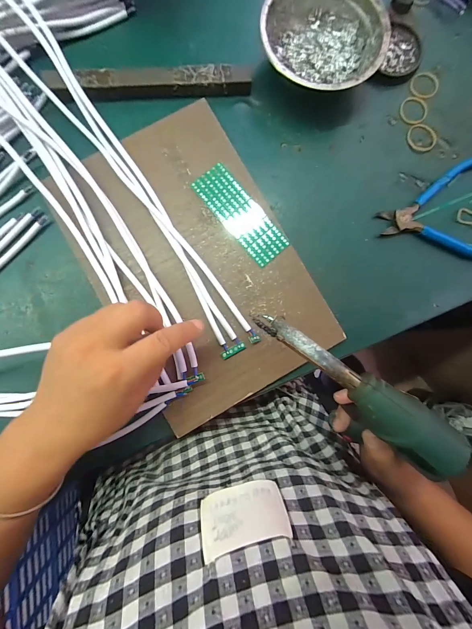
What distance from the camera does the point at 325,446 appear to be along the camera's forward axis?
0.27 meters

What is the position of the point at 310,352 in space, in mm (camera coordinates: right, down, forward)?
(60, 30, 214)

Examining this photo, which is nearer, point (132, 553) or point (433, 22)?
point (132, 553)

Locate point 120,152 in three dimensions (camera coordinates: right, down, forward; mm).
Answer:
(-118, -165, 274)

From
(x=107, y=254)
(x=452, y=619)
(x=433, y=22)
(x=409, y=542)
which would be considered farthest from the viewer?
(x=433, y=22)

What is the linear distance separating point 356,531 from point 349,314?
0.19 metres

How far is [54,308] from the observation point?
279mm

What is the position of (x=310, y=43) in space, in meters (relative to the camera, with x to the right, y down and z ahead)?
(0.079, -0.287, 0.284)

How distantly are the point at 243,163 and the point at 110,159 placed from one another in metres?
0.14

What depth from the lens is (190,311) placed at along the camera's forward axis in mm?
276

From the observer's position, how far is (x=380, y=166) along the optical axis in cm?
30.1

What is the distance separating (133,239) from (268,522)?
264 mm

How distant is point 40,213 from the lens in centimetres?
27.8

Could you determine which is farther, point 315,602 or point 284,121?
point 284,121

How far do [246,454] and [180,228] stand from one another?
0.781 ft

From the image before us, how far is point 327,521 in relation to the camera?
18.0cm

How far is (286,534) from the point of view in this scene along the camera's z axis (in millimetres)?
170

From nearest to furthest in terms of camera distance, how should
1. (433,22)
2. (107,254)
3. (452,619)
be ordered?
(452,619) < (107,254) < (433,22)

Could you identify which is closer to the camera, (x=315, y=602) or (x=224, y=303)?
(x=315, y=602)

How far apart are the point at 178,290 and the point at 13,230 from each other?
18.0 cm

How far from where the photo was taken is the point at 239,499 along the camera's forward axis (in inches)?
7.48

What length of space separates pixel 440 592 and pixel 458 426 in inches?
31.72

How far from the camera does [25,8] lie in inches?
9.82
